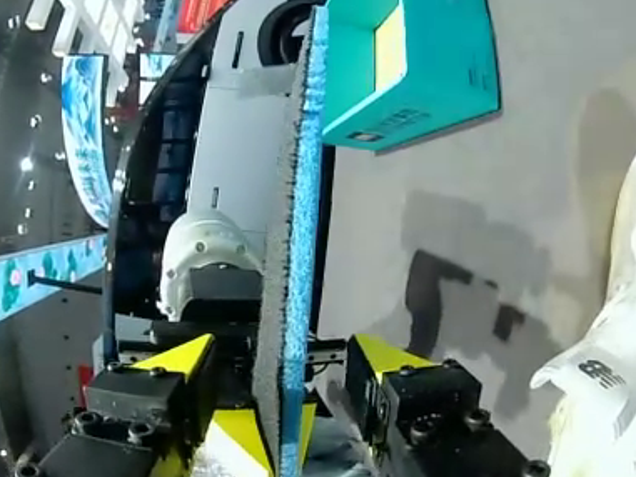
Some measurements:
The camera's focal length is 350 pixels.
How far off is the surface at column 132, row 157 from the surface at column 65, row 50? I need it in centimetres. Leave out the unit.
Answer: 484
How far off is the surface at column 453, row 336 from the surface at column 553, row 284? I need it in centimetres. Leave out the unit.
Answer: 17
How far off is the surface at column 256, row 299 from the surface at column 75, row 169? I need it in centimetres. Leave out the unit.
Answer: 660
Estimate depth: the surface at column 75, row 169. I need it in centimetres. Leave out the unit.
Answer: 513
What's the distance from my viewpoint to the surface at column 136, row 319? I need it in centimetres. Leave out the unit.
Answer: 238
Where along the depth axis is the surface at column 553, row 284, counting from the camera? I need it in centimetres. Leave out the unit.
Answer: 29
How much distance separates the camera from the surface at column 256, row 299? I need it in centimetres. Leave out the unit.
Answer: 21
